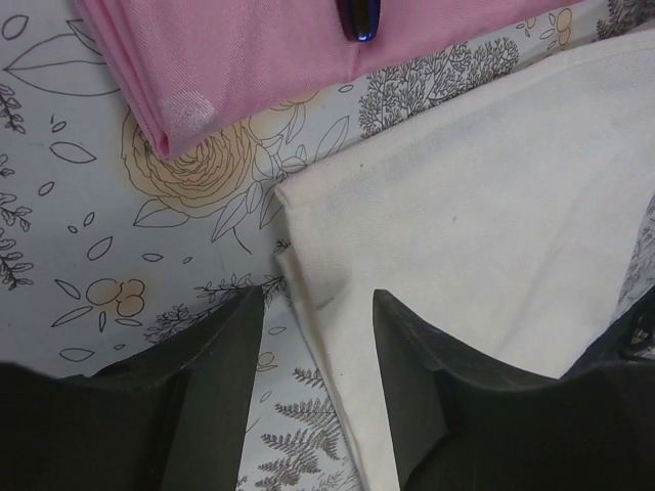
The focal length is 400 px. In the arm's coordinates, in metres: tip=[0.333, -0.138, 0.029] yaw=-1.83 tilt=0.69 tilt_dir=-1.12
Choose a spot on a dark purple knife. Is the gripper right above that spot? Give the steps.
Dark purple knife: at (362, 31)
Where the gripper would land: (297, 281)
Gap right in the image ≈ 0.020 m
Gap up in the image ≈ 0.089 m
Image right, in the arm's axes = (cos(yaw), sin(yaw)) = (cos(-1.83), sin(-1.83)) = (-0.256, -0.967)
Image up, in the arm's axes = (-sin(yaw), cos(yaw)) = (0.967, -0.256)
Move = gap right * image right + gap up * image up = 0.020 * (-0.256, -0.967) + 0.089 * (0.967, -0.256) = (0.081, -0.042) m
New position = tip + move = (0.333, -0.138) + (0.081, -0.042) = (0.414, -0.180) m
Length of the move = sqrt(0.081^2 + (-0.042)^2) = 0.091 m
Lined up (within 0.02 m)? 0.091 >= 0.02, so no
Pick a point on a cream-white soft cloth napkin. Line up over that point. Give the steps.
Cream-white soft cloth napkin: at (492, 210)
Where the gripper would land: (297, 281)
Gap right in the image ≈ 0.118 m
Gap up in the image ≈ 0.008 m
Image right, in the arm's axes = (cos(yaw), sin(yaw)) = (cos(-1.83), sin(-1.83)) = (-0.256, -0.967)
Image up, in the arm's axes = (-sin(yaw), cos(yaw)) = (0.967, -0.256)
Move = gap right * image right + gap up * image up = 0.118 * (-0.256, -0.967) + 0.008 * (0.967, -0.256) = (-0.022, -0.116) m
New position = tip + move = (0.333, -0.138) + (-0.022, -0.116) = (0.311, -0.254) m
Length of the move = sqrt((-0.022)^2 + (-0.116)^2) = 0.118 m
Lined up already (within 0.02 m)? 0.118 >= 0.02, so no
